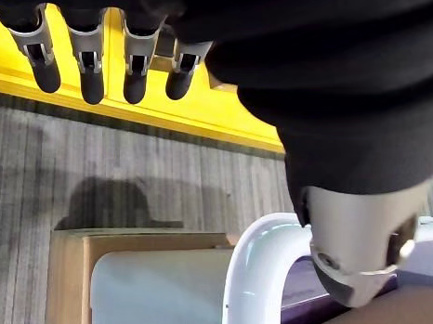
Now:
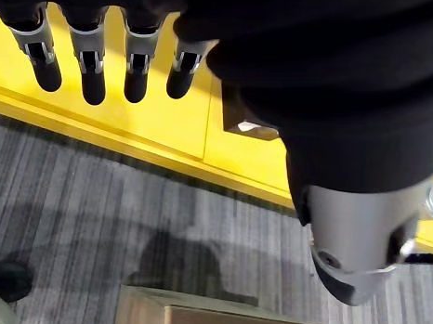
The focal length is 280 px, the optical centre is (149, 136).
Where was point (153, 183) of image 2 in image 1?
[74, 129]
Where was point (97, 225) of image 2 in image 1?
[18, 178]
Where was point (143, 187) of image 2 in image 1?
[64, 134]
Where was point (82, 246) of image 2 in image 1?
[4, 201]
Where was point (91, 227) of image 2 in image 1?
[12, 181]
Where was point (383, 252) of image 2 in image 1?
on the gripper
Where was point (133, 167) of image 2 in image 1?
[50, 115]
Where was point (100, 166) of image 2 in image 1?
[13, 118]
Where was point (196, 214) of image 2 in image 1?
[121, 155]
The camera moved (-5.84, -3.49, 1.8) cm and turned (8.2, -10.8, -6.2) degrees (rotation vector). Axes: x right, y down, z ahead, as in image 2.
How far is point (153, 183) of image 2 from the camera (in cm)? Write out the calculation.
In image 1: (74, 129)
Lens distortion: small
Without the rotation = (74, 129) rotated by (-8.2, 10.8, 6.2) degrees = (127, 164)
Disparity in x = 127 - 153 = -26 px
Pixels from centre = 127 - 149 = -22 px
Depth = (focal length * move right - pixels from centre * move ahead) / disparity = (280 * (-5.84) - (-22) * 1.8) / (-26) = (-1635.2 - (-39.6)) / (-26) = -1595.6 / (-26) = 61.4 cm
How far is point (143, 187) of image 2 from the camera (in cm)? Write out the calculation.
In image 1: (64, 134)
Lens distortion: small
Without the rotation = (64, 134) rotated by (-8.2, 10.8, 6.2) degrees = (117, 168)
Disparity in x = 117 - 143 = -26 px
Pixels from centre = 117 - 149 = -32 px
Depth = (focal length * move right - pixels from centre * move ahead) / disparity = (280 * (-5.84) - (-32) * 1.8) / (-26) = (-1635.2 - (-57.6)) / (-26) = -1577.6 / (-26) = 60.7 cm
